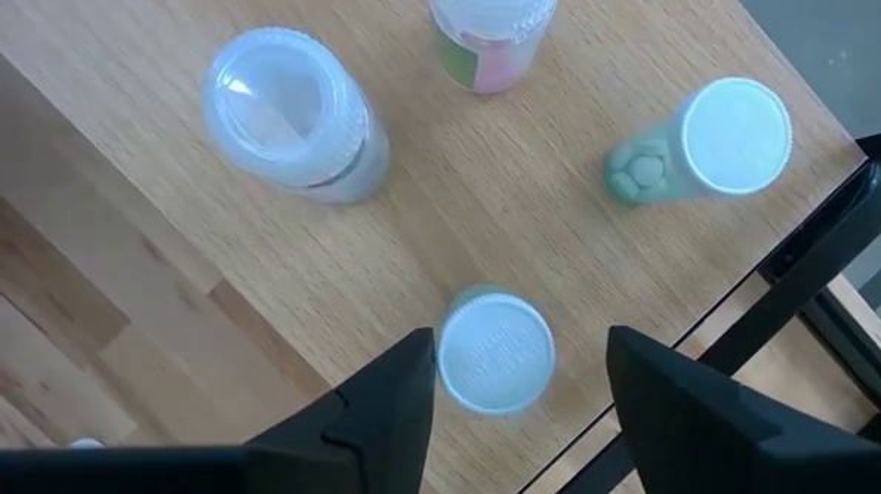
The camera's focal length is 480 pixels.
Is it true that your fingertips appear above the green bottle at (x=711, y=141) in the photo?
No

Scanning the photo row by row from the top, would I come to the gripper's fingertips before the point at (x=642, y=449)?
Yes

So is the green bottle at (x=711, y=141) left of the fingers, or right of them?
Right

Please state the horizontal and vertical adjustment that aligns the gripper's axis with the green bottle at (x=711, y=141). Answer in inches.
Right 1.6 in, then up 1.7 in

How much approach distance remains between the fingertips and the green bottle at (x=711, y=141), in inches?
0.5 in

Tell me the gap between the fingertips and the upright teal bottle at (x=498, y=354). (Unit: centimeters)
0.9 cm

